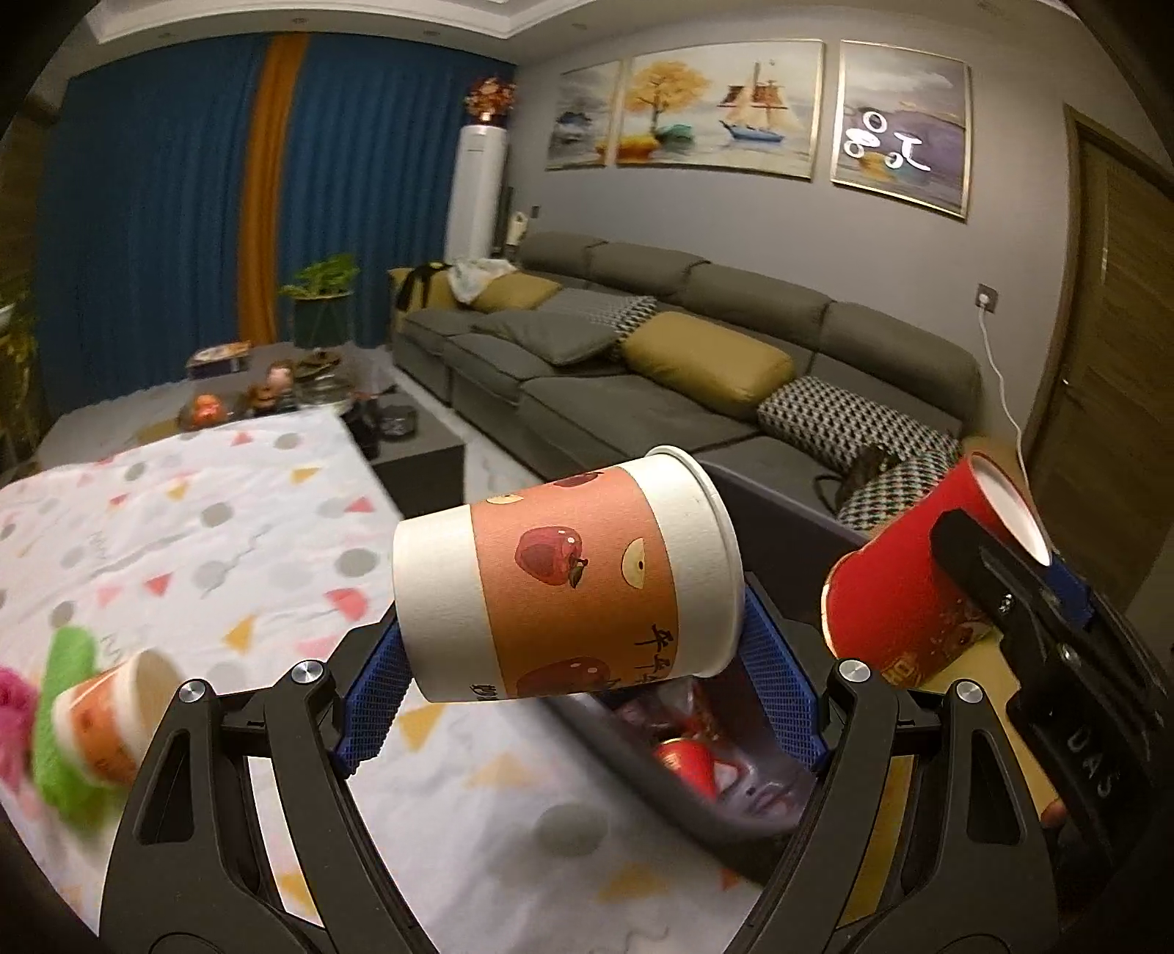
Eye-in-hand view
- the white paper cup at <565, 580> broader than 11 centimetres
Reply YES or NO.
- NO
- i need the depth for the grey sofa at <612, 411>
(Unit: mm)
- The grey sofa at <612, 411> sits about 1330 millimetres away.
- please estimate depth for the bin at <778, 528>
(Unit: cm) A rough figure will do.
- Looks like 32 centimetres.
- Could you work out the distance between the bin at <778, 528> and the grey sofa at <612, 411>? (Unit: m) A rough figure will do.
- Close to 1.04 metres.
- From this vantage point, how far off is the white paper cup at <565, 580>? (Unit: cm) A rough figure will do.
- It's 9 centimetres away.
